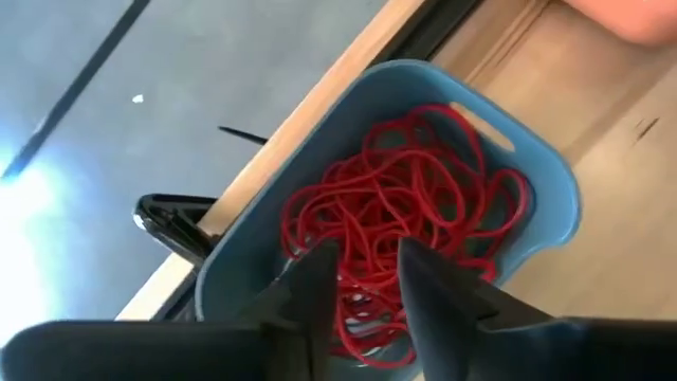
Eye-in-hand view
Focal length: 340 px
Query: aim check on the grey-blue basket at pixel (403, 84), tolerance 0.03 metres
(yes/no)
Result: no
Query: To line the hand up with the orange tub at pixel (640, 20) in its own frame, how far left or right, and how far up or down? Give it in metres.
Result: 0.125 metres right, 0.076 metres up
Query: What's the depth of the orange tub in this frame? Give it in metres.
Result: 0.153 metres
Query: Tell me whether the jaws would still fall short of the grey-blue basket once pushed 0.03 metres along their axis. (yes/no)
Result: yes
